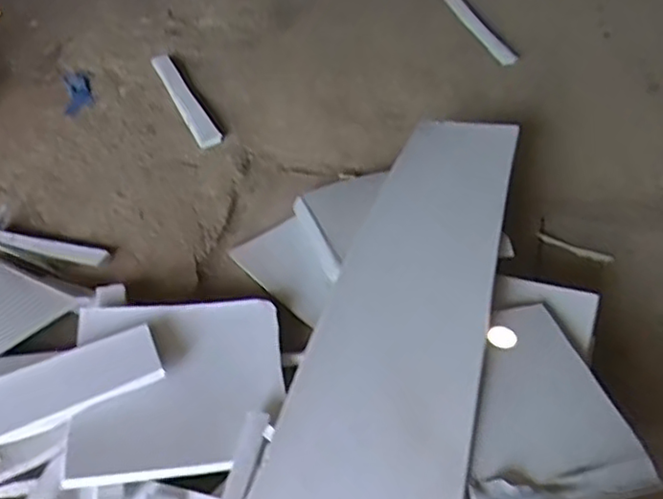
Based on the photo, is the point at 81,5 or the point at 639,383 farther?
the point at 81,5

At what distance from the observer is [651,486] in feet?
1.792

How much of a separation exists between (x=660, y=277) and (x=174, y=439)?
24.13 inches

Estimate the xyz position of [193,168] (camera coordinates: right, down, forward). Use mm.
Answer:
(-211, -124, 995)

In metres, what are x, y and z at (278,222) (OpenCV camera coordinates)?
(-0.075, -0.038, 0.915)

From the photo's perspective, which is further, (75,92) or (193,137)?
(75,92)

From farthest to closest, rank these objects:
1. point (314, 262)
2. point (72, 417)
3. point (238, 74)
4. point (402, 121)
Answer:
point (238, 74) > point (402, 121) > point (314, 262) > point (72, 417)

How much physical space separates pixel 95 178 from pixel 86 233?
119 millimetres

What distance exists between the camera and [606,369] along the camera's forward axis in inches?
28.00

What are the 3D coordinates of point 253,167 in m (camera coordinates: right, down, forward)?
(-0.120, -0.126, 1.000)

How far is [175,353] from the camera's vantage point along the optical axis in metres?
0.692

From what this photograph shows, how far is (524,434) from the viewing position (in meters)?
0.571

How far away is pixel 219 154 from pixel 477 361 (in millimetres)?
553

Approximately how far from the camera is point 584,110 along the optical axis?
1.337 m

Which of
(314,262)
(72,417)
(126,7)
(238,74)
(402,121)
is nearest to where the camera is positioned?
(72,417)

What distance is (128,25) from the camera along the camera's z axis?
4.268 ft

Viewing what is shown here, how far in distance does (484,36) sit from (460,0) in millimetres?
115

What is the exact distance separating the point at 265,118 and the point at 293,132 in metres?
0.059

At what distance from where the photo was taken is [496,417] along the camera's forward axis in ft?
1.934

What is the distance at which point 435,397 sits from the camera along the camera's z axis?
0.591 metres

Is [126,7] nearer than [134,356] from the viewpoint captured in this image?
No

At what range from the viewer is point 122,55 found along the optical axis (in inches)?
48.31

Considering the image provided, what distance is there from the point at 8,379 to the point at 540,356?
53.8 centimetres
